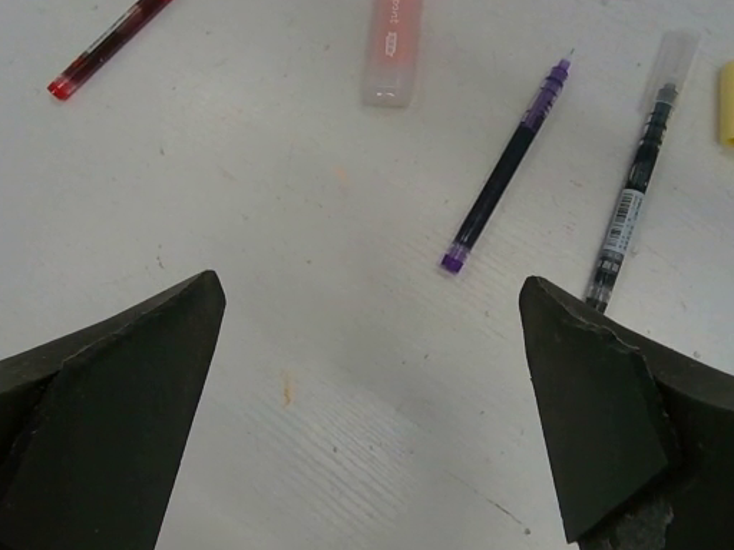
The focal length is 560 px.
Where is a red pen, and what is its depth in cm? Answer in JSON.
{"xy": [135, 17], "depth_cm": 29.3}
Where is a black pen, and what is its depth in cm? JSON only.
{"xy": [628, 199], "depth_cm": 25.2}
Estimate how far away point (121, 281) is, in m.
0.275
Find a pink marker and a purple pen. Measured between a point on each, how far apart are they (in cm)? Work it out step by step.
Pink marker: pixel (393, 17), depth ≈ 27.2 cm
Purple pen: pixel (509, 168), depth ≈ 26.0 cm
Difference in the image plane ≈ 9.2 cm
Depth difference = 27.2 − 26.0 = 1.2 cm
Straight-line distance = √(difference in the image plane² + depth difference²) = √(9.2² + 1.2²) = 9.3 cm
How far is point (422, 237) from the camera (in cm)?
26.6
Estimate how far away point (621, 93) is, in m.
0.270
